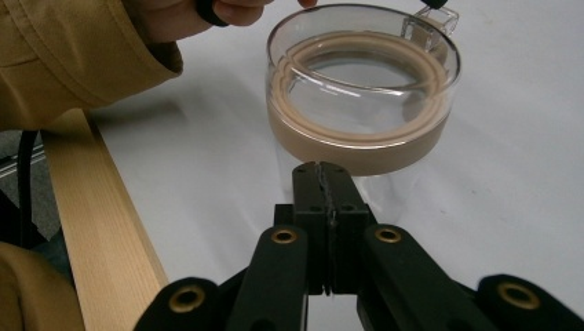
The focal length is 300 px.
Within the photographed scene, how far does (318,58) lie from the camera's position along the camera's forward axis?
149 millimetres

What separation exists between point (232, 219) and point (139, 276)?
0.209ft

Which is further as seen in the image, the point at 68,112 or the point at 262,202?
the point at 68,112

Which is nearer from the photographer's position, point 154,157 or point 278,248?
point 278,248

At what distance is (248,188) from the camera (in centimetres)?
21.0

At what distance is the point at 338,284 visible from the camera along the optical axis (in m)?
0.077

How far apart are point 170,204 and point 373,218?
16.3 cm

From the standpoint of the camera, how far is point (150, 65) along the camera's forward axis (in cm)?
20.3

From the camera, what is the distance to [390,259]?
62mm

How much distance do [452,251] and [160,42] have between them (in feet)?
0.787

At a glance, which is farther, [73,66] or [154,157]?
[154,157]

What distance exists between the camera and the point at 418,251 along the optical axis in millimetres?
65

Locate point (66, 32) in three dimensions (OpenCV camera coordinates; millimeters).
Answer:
(-138, -82, 183)

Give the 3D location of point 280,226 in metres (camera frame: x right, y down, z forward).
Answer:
(-0.003, 0.015, 0.076)

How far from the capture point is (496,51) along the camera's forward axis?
0.280m

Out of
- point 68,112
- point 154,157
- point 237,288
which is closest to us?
point 237,288

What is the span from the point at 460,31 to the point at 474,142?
152 millimetres

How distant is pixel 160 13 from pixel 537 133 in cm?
28.1

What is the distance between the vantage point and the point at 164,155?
0.232 metres

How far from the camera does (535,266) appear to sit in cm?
16.7

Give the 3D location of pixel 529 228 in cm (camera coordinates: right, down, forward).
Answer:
(14.5, 3.8, 18.0)

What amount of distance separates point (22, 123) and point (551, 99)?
0.410 metres

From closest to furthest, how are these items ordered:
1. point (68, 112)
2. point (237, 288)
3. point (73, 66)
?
point (237, 288) < point (73, 66) < point (68, 112)
